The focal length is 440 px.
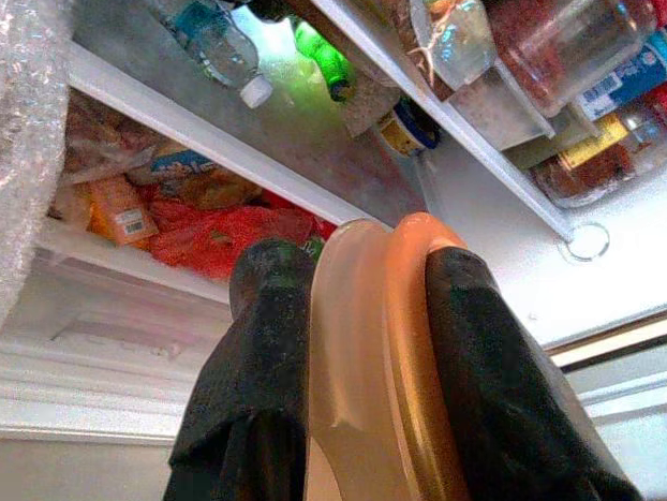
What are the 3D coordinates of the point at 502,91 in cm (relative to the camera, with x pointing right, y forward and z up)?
(13.5, 34.4, 12.7)

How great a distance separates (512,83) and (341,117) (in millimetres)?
288

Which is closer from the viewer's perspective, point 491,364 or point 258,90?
point 491,364

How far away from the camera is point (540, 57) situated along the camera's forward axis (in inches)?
12.85

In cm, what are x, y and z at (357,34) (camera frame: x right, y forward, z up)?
(1.5, 26.6, 13.3)

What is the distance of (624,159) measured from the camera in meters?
0.449

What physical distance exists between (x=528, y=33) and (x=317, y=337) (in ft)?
1.111

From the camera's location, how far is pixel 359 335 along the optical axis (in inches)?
2.90

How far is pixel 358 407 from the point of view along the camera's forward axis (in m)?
0.067

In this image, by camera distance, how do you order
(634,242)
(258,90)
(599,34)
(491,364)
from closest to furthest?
(491,364) → (599,34) → (258,90) → (634,242)

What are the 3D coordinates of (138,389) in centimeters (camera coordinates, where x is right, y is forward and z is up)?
(-32.9, 73.2, -23.5)

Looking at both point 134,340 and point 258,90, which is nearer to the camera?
point 258,90

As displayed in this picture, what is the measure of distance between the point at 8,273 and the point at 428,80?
26.9 centimetres

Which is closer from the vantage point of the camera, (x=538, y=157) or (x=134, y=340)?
(x=538, y=157)

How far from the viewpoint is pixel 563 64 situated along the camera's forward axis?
0.331 m

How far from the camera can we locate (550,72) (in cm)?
33.3

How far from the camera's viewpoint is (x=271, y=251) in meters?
0.099

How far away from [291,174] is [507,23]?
22.7 cm

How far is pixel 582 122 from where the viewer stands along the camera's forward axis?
40.8 cm

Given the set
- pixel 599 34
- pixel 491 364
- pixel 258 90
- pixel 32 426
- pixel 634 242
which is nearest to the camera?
pixel 491 364

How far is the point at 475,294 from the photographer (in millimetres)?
72

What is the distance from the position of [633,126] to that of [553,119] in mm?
97

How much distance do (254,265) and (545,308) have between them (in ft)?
1.732
